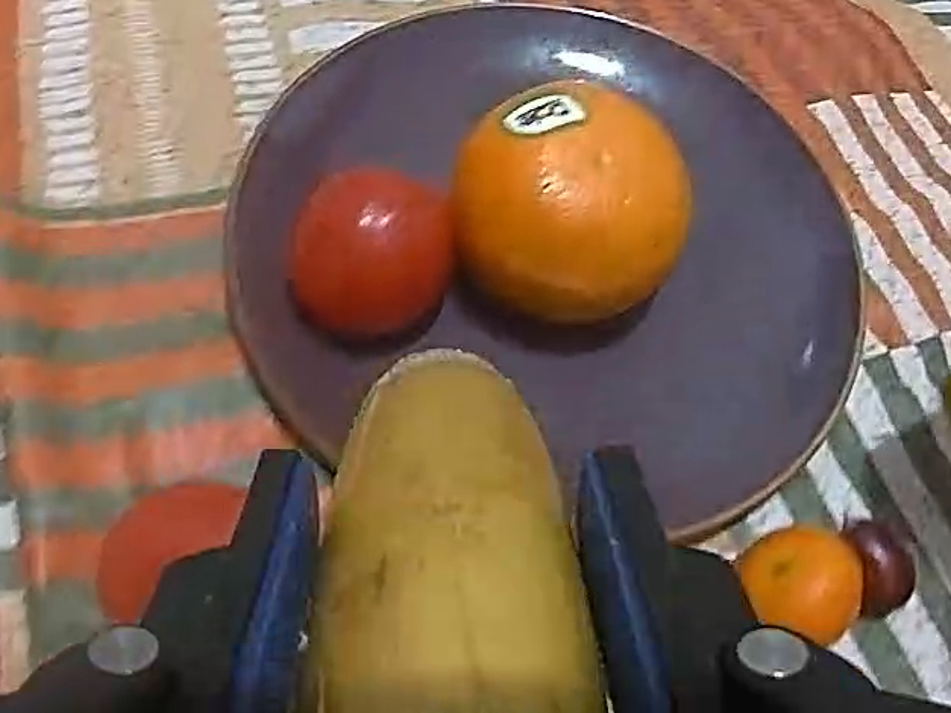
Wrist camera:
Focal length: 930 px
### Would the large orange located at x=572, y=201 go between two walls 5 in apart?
Yes

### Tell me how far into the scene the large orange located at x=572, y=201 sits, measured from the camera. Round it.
The depth is 9 in.

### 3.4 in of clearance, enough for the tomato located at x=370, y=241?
Yes

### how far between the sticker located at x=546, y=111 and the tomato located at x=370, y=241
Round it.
I'd say 2 in.

